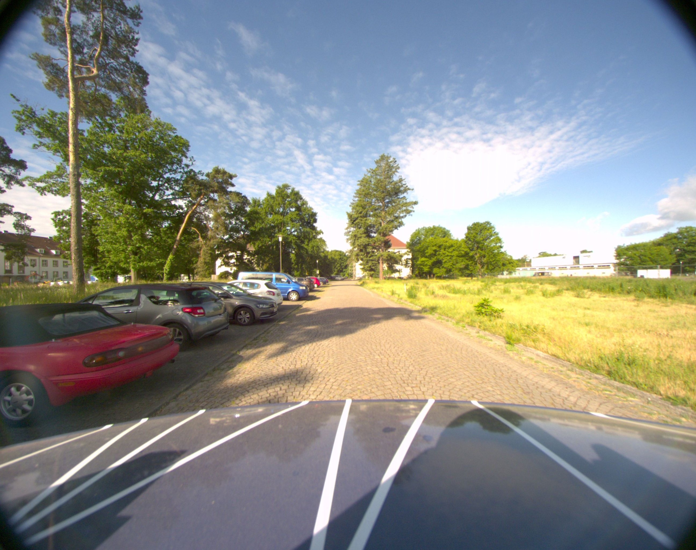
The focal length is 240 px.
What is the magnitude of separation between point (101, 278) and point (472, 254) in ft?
251

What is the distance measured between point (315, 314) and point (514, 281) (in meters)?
34.5

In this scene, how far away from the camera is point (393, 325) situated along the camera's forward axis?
8.29 metres

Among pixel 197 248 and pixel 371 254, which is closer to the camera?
pixel 197 248

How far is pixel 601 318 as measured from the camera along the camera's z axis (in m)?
8.44

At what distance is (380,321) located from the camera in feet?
29.7

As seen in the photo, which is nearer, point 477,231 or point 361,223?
point 477,231

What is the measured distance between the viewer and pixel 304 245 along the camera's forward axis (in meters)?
65.1

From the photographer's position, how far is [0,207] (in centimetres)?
3283

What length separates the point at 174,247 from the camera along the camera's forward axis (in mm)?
42330

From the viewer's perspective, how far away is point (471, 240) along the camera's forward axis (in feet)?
156

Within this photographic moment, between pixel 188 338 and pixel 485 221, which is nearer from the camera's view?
pixel 188 338

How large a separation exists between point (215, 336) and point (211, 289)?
9.98ft

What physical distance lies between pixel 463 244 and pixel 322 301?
3817 centimetres

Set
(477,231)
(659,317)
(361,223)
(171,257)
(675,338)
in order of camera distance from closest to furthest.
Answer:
(675,338) < (659,317) < (171,257) < (477,231) < (361,223)

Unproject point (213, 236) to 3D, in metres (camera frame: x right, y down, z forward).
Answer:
(-22.03, -6.73, 39.67)

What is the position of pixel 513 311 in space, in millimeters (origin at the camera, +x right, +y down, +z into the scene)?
(6916, 1432, 10310)

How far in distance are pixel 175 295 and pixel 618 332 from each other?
11.4m

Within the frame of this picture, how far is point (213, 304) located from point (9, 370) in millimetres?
3443

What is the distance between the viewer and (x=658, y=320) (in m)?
8.03

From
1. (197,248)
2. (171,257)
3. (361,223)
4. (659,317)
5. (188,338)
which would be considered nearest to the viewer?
(188,338)

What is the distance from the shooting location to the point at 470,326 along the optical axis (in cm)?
736

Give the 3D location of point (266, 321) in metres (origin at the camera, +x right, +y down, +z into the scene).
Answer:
(-2.83, 1.50, 8.31)
